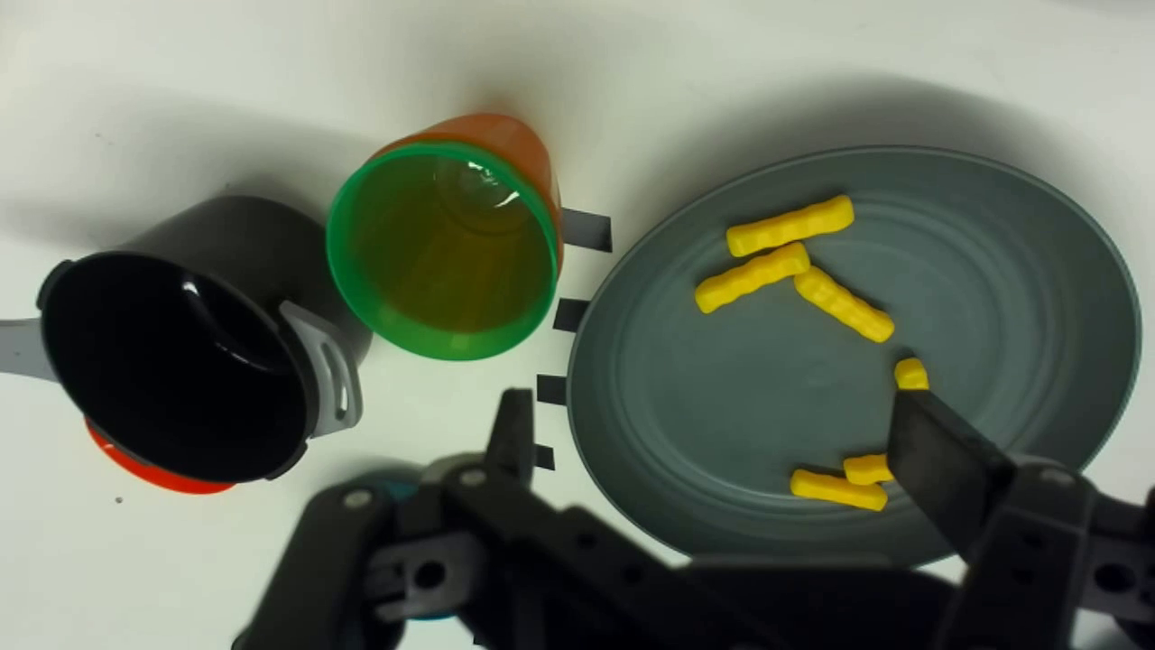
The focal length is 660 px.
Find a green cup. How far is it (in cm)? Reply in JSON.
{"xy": [469, 344], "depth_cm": 24.9}
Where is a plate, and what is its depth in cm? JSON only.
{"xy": [767, 387], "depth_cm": 34.3}
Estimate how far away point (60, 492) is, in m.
0.46
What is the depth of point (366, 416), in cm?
38.9
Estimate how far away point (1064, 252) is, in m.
0.27
